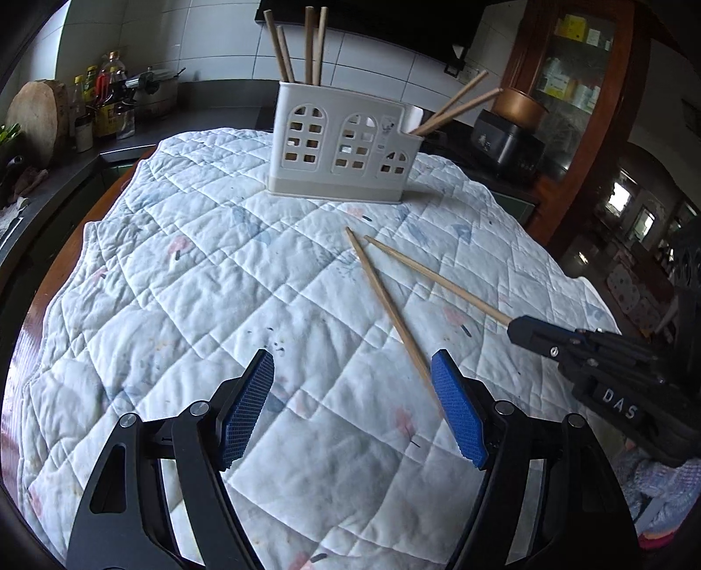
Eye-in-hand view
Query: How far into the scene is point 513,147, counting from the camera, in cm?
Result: 80 cm
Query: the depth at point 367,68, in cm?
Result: 87 cm
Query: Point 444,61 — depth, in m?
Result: 0.83 m
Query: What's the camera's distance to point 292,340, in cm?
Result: 18 cm
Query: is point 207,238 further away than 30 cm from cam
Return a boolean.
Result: false
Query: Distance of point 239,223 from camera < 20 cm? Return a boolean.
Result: false
